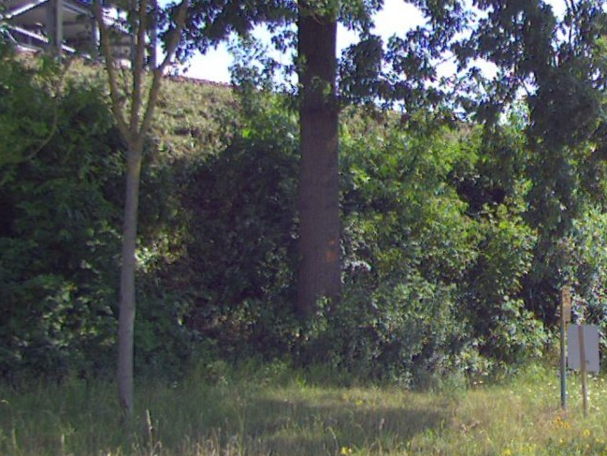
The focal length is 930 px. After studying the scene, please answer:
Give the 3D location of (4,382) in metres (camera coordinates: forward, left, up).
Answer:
(9.98, 3.04, -1.55)

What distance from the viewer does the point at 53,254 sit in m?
12.5

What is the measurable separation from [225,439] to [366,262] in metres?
7.26

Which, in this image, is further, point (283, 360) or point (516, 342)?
point (516, 342)

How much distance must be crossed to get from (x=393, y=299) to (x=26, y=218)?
508 centimetres

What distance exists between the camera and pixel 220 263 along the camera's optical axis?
52.5 feet

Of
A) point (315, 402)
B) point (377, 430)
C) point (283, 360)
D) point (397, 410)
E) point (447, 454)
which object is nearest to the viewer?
point (447, 454)

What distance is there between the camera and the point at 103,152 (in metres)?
16.5

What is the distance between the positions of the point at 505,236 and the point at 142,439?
8392 millimetres

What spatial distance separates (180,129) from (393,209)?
6.25 meters

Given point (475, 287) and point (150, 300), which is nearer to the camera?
point (150, 300)

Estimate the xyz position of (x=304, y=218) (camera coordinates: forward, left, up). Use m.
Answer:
(13.92, -0.04, 0.12)

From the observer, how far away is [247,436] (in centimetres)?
845

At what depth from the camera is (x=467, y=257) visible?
654 inches

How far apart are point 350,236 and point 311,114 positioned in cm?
224

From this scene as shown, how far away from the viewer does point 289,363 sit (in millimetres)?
12970

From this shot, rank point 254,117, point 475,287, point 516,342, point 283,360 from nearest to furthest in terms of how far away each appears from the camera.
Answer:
point 283,360
point 516,342
point 475,287
point 254,117

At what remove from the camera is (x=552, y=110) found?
340 inches

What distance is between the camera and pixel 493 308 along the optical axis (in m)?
15.0

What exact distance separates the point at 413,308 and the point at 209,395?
16.4ft

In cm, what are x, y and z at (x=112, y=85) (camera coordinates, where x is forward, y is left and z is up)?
(863, 164, 118)

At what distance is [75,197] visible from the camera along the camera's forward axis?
13627mm

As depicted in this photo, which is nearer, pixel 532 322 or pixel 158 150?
pixel 532 322
